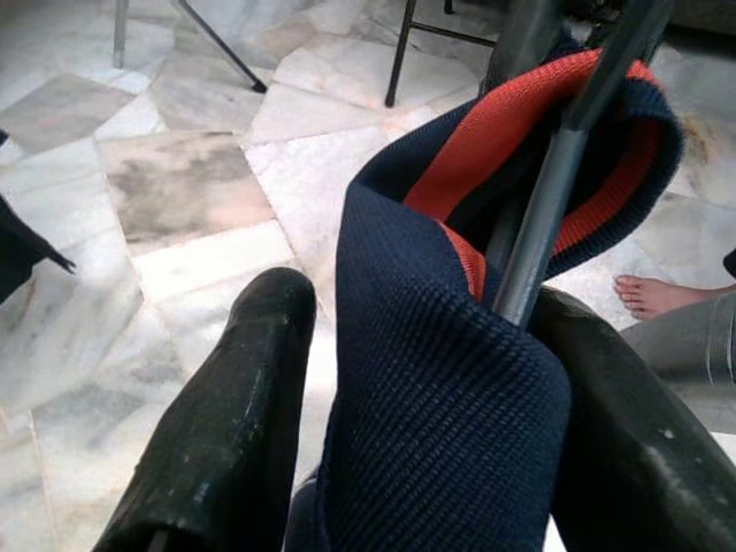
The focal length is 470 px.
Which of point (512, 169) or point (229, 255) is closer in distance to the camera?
point (512, 169)

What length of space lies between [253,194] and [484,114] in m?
1.004

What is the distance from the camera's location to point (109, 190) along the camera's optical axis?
104.3 centimetres

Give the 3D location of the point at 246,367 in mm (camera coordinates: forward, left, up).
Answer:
(64, 17, -13)

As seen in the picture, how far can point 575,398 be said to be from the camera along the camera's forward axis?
0.066 metres

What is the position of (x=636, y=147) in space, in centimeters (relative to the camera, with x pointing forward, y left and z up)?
(7.6, -4.4, 2.1)

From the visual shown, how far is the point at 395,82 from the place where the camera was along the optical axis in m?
1.136

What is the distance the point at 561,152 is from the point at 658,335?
1.104 ft

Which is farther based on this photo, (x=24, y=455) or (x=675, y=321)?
(x=24, y=455)

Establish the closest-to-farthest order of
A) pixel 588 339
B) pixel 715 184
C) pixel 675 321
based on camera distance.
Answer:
1. pixel 588 339
2. pixel 675 321
3. pixel 715 184

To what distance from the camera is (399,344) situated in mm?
62

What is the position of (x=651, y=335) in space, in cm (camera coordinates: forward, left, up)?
(35.3, -21.4, -4.6)

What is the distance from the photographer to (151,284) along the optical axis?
0.926 m

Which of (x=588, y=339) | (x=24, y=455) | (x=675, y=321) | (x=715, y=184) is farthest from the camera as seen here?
(x=715, y=184)

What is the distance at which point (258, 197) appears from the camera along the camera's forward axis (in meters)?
1.028

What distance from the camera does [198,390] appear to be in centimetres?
6.1

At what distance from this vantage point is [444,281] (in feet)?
0.211

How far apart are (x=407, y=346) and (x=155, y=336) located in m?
0.918

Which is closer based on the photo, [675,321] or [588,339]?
[588,339]

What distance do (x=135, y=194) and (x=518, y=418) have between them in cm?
114.0

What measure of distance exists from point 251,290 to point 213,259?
914mm

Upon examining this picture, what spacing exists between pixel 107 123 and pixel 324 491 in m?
1.325

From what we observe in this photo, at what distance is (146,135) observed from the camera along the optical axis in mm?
1124
